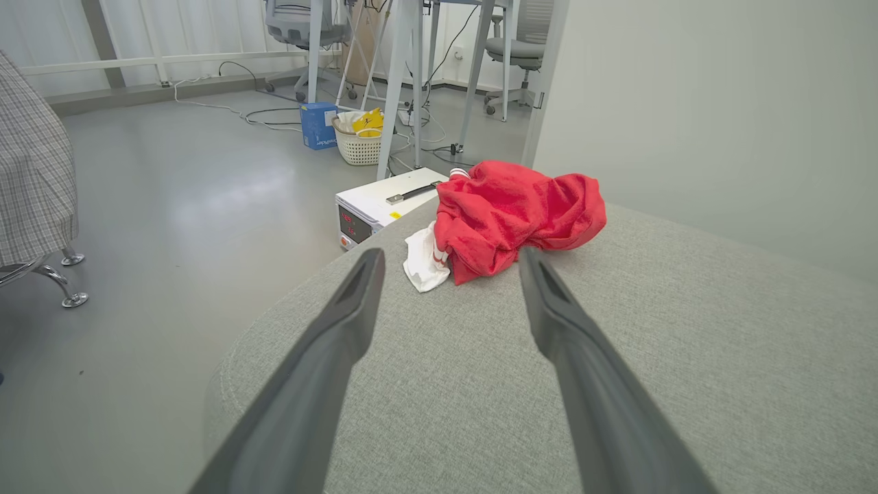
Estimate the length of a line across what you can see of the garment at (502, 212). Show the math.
True size ≈ 16.2 cm
Edge pixels: (435, 235), (597, 182)
Size in pixels = √((597 - 435)² + (235 - 182)²) = 170 px
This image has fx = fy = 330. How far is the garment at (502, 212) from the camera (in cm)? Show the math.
Distance = focal length · true size / size in pixels = 330 · 16.2 / 170 = 31.4 cm
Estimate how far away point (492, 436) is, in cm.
21.0
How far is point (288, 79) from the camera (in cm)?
276.2
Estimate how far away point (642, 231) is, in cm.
41.1
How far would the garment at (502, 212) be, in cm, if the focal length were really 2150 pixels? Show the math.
Distance = focal length · true size / size in pixels = 2150 · 16.2 / 170 = 204.9 cm
